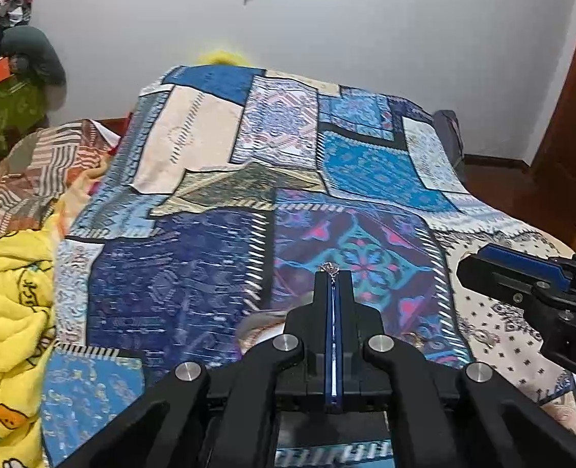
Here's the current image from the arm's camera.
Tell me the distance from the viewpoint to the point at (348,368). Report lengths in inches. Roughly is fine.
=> 3 in or so.
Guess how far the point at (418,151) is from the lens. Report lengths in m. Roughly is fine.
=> Somewhere near 0.69 m.
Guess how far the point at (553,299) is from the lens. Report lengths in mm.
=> Roughly 92 mm.
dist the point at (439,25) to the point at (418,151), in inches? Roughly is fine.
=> It comes to 41 in.
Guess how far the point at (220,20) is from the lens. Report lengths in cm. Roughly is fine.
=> The point at (220,20) sits about 113 cm away.
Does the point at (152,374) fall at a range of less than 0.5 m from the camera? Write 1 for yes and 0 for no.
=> 1
